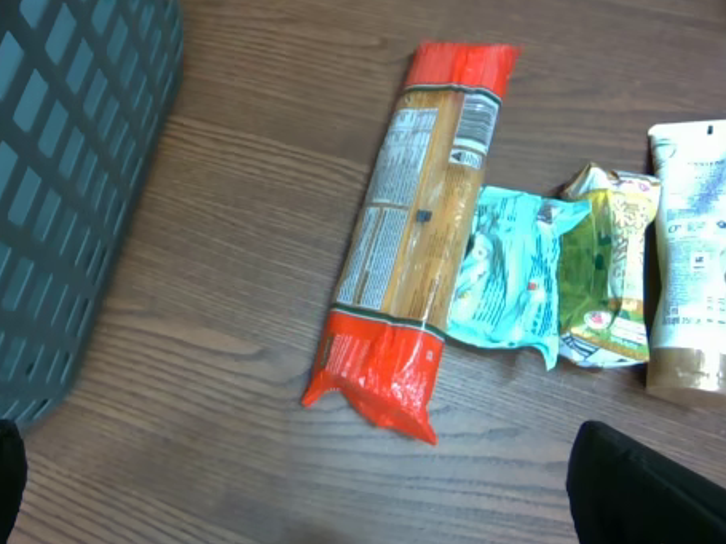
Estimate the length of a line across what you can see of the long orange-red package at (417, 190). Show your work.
Actual size ~ 28.1 cm
Edges: (370, 418), (448, 43)
Size in the image = sqrt((448 - 370)**2 + (418 - 43)**2) = 383 px
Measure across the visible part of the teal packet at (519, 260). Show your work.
Actual size ~ 10.8 cm
Edges: (499, 348), (534, 195)
Size in the image = sqrt((534 - 499)**2 + (348 - 195)**2) = 157 px
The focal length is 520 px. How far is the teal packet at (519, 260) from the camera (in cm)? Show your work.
Depth = focal length * actual size / size in the image = 520 * 10.8 / 157 = 35.8 cm
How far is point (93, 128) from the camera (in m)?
0.28
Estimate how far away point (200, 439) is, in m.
0.36
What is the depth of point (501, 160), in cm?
40.6
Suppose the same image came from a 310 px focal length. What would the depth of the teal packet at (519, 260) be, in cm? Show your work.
Depth = focal length * actual size / size in the image = 310 * 10.8 / 157 = 21.3 cm
